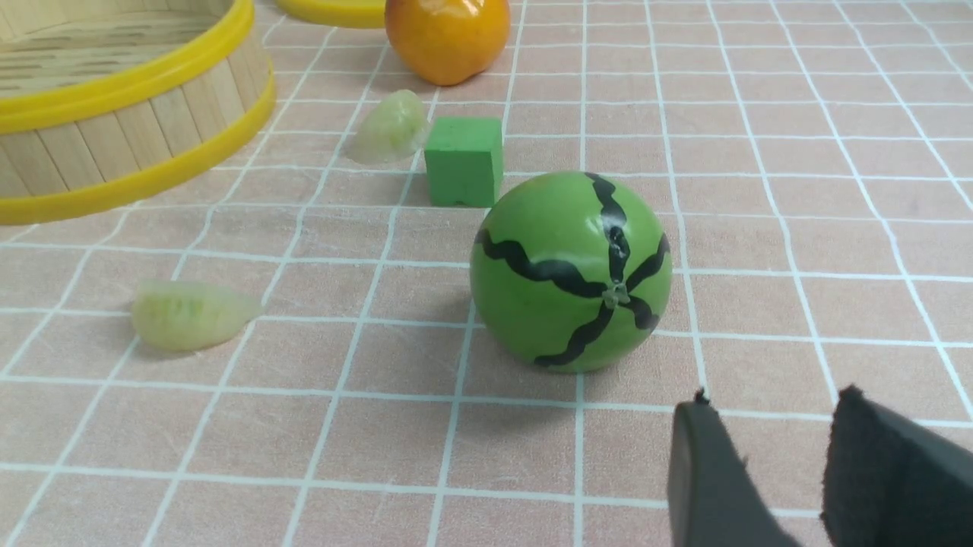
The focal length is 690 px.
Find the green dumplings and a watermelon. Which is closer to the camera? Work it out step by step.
Green dumplings: at (191, 314), depth: about 29.5 cm
Watermelon: at (570, 269), depth: about 23.1 cm
Comparison: 23.1 < 29.5
Answer: watermelon
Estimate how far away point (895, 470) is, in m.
0.088
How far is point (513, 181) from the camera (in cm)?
39.0
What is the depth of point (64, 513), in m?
0.249
